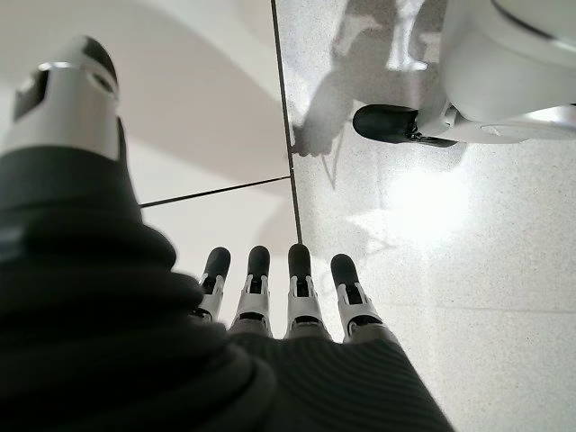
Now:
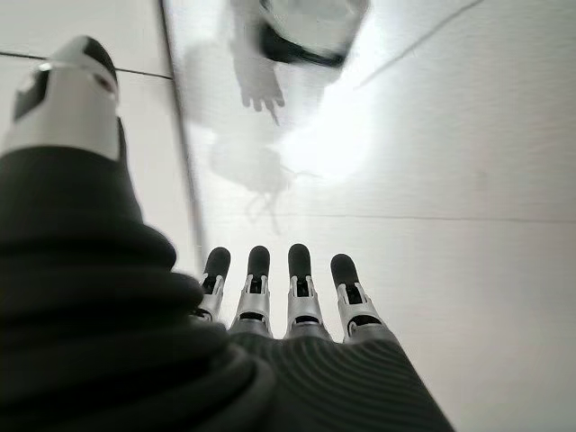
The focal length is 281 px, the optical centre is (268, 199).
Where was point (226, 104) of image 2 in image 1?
[336, 190]
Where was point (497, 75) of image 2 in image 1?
out of view
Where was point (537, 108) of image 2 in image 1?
out of view
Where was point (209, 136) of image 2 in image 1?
[319, 220]
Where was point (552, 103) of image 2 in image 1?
out of view
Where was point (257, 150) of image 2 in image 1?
[372, 232]
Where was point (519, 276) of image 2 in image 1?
out of view
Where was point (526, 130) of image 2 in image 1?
out of view
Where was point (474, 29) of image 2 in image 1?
out of view
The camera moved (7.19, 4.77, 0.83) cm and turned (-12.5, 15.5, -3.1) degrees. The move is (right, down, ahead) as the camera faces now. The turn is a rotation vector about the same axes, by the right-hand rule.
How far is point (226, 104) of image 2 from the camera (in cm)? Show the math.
Match in image 1: (336, 190)
Lens distortion: small
Without the rotation = (336, 190) rotated by (12.5, -15.5, 3.1) degrees = (261, 130)
Disparity in x = 261 - 226 = 35 px
Pixels from centre = 261 - 268 = -7 px
Depth = (focal length * move right - pixels from centre * move ahead) / disparity = (281 * 7.19 - (-7) * 0.83) / 35 = (2020.39 - (-5.81)) / 35 = 2026.2 / 35 = 57.9 cm
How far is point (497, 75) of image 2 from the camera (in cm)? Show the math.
Match in image 1: out of view, so can't triangulate
Depth by eye ≈ 53.6 cm
